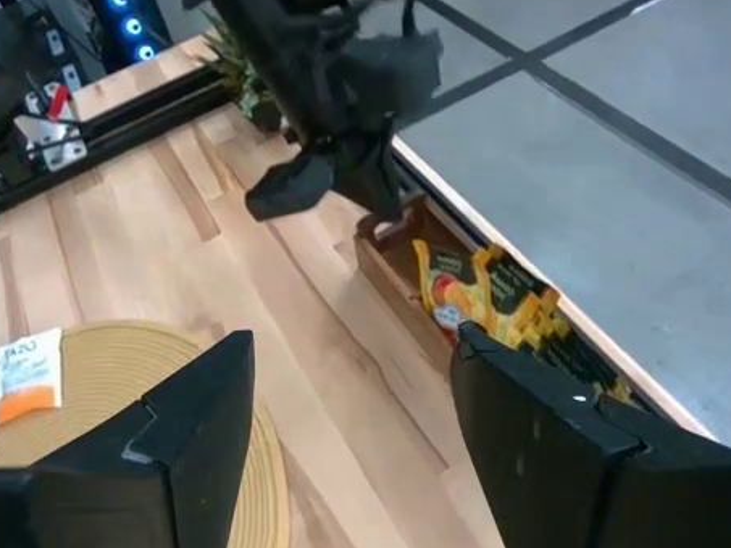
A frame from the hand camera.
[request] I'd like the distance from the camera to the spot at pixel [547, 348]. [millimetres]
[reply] Estimated at 363 millimetres.
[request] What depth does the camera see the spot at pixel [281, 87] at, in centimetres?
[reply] I'd estimate 33.1 centimetres.
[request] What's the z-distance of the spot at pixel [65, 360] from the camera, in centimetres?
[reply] Around 47.3 centimetres.
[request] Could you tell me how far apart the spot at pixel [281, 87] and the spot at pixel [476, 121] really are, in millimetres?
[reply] My estimate is 1613 millimetres.
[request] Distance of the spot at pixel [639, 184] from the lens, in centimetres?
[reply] The spot at pixel [639, 184] sits about 161.3 centimetres away.
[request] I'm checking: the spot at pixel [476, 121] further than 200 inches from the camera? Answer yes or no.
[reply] no
